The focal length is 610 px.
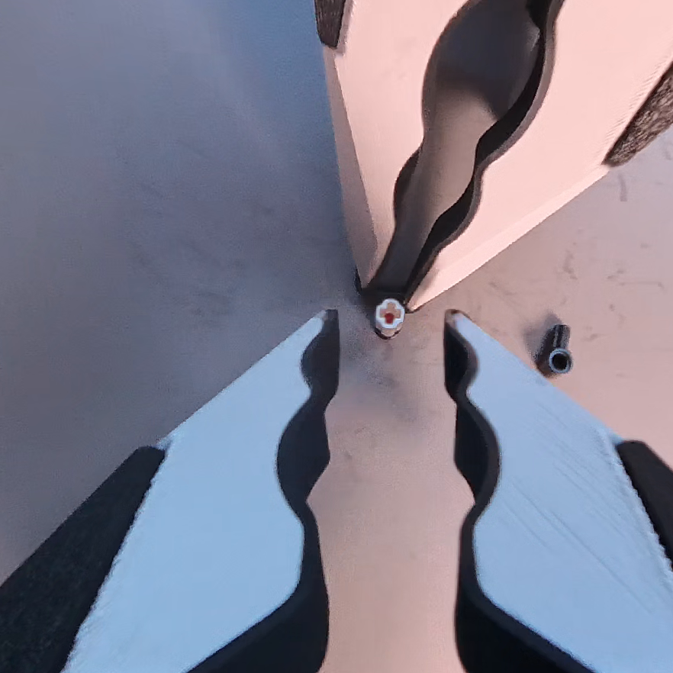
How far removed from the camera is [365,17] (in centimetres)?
12.3

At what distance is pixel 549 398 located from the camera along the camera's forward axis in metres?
0.102

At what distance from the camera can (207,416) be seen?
0.338 feet

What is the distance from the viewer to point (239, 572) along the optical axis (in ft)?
0.242

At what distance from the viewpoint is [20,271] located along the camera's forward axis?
7.13 inches

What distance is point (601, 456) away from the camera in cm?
8.8

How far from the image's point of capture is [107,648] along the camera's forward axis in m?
0.066

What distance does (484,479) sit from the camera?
0.307 ft
